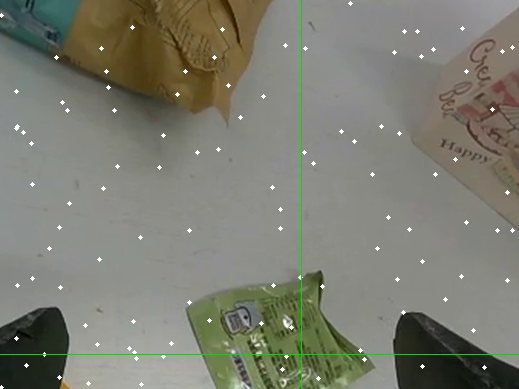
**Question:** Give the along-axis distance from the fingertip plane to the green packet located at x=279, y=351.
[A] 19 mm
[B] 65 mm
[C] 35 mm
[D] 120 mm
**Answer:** D

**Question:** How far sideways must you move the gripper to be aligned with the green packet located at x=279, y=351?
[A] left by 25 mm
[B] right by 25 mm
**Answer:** B

